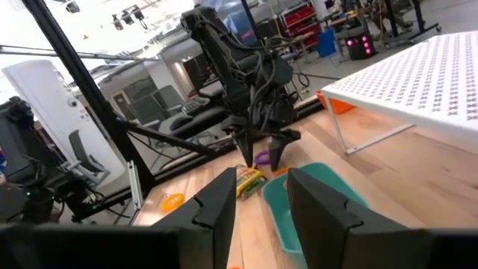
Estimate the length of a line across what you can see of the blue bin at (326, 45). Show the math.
True size: about 49.1 cm
Edge pixels: (324, 31), (327, 55)
Size in pixels = sqrt((327 - 324)^2 + (55 - 31)^2) = 24 px
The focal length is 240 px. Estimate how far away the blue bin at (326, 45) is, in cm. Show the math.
Depth = focal length * true size / size in pixels = 240 * 49.1 / 24 = 491.0 cm
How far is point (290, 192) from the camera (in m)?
0.10
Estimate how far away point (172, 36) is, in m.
4.43
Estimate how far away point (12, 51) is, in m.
3.00
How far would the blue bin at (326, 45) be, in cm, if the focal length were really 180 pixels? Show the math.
Depth = focal length * true size / size in pixels = 180 * 49.1 / 24 = 368.2 cm
